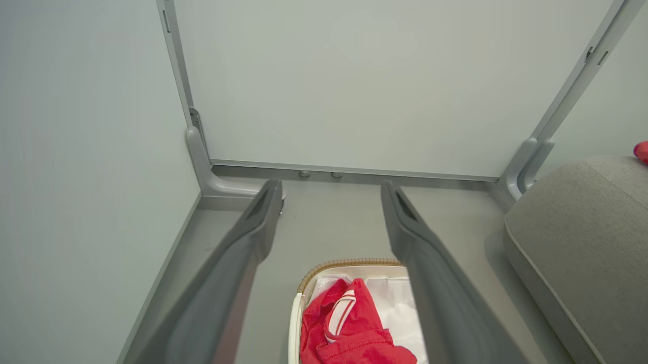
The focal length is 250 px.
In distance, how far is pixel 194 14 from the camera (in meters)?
0.48

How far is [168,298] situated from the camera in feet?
1.60

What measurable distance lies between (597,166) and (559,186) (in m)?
0.07

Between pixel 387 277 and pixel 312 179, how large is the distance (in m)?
0.44

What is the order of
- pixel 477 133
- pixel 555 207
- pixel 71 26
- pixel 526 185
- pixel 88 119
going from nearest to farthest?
1. pixel 71 26
2. pixel 88 119
3. pixel 555 207
4. pixel 477 133
5. pixel 526 185

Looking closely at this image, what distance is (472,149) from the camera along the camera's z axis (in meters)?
0.74

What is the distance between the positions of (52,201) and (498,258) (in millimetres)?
869

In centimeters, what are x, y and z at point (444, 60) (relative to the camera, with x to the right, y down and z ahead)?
(28.2, -26.5, 57.2)

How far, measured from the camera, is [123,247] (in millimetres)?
341

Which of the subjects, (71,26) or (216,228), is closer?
(71,26)

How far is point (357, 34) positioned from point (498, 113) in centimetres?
45.0

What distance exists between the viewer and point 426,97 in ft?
2.06

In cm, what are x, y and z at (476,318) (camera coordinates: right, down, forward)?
(3.5, 3.4, 5.6)

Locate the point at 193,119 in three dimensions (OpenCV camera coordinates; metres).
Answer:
(-0.332, -0.138, 0.622)

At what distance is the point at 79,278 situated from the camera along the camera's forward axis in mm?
267

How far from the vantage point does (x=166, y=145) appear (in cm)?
43.8

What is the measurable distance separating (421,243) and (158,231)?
48.9cm

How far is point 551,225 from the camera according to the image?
0.47 metres

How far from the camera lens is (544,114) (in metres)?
0.68

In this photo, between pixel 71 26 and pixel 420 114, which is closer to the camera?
pixel 71 26

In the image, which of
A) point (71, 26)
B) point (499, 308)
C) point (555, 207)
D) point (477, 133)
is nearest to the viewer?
point (71, 26)

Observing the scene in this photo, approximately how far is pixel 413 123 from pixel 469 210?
35.3 cm

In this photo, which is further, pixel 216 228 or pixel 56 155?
pixel 216 228
